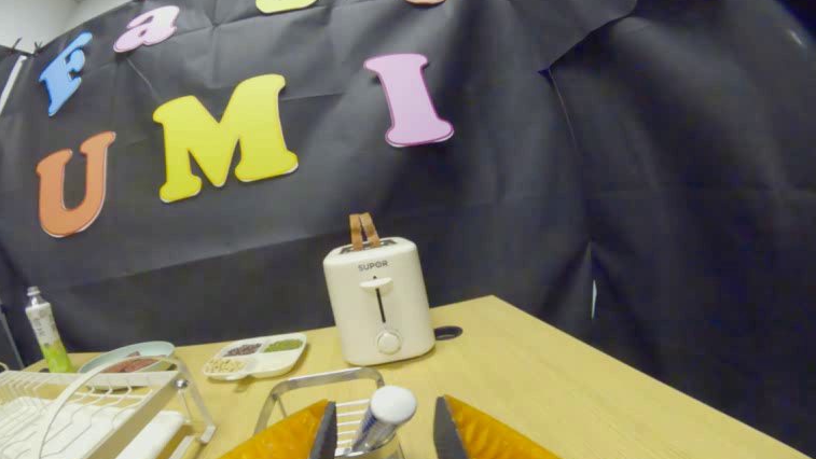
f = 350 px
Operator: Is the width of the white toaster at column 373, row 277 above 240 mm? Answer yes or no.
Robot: No
